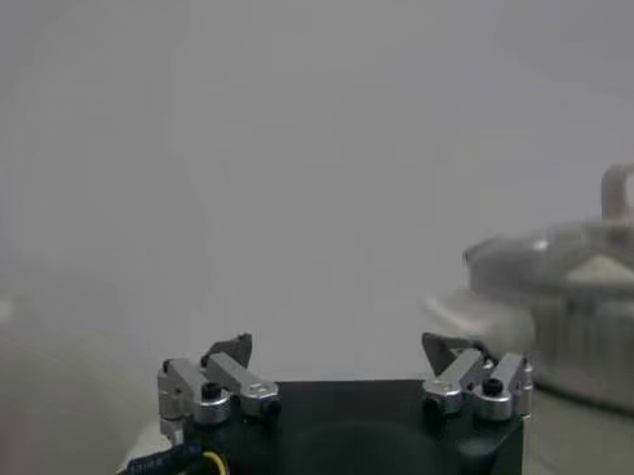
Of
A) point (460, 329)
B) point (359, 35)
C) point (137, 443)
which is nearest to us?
point (460, 329)

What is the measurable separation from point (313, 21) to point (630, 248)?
0.467 metres

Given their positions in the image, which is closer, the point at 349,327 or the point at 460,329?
the point at 460,329

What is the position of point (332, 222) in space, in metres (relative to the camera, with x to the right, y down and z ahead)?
(0.022, -0.021, 0.604)

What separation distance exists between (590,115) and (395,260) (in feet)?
1.159

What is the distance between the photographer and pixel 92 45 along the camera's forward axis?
1.863 feet

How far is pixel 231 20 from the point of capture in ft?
1.881

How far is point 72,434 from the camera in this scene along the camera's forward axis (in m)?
0.612

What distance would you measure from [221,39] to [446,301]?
1.537ft

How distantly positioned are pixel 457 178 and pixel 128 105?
470 millimetres

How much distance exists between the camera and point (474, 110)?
60.1 cm

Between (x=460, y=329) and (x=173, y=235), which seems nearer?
(x=460, y=329)

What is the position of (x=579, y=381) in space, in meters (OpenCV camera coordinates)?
(0.147, 0.081, 0.236)

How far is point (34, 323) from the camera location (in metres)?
0.595

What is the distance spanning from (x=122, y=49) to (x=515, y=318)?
580 millimetres

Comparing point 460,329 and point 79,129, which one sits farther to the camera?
point 79,129

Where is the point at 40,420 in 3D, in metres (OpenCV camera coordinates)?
(-0.402, 0.265, 0.607)

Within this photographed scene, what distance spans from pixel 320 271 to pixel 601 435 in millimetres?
412

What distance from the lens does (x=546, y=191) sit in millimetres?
619

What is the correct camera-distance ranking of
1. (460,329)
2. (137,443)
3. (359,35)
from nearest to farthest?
(460,329) < (137,443) < (359,35)

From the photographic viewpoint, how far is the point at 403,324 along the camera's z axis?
621 mm

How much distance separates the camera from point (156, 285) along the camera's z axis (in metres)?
0.599

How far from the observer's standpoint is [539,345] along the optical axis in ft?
0.833
